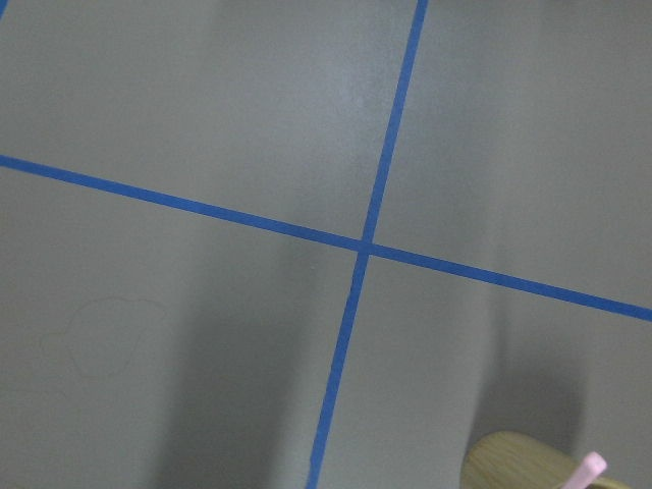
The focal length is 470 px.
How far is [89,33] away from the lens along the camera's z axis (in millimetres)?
453

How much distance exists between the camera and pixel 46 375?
0.39 metres

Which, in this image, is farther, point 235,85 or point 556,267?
point 235,85

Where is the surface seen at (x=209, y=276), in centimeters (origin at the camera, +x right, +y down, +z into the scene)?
(-10.2, 2.9, 40.9)

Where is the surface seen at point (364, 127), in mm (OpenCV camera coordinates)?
(34, -106, 435)

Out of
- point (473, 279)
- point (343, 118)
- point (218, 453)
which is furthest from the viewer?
point (343, 118)

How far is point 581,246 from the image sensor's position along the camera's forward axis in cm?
41.4

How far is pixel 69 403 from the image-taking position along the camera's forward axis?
1.274 ft

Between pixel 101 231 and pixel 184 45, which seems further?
pixel 184 45

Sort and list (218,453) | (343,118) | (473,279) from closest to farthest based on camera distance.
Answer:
(218,453) → (473,279) → (343,118)

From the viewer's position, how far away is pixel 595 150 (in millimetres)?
431

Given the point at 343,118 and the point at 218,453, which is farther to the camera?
the point at 343,118

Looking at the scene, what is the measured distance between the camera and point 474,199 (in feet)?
1.39

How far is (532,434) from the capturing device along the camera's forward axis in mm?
384

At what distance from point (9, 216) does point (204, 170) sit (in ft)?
0.58

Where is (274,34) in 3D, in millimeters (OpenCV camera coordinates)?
(-51, -201, 453)

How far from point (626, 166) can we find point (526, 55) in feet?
0.46

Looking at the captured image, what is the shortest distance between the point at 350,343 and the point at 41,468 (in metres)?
0.27

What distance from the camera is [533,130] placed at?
0.43 meters

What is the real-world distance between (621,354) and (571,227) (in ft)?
0.37

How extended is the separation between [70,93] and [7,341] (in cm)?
23.1

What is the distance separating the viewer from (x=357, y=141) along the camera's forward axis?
0.43 m

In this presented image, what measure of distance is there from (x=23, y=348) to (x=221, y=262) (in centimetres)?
18.0
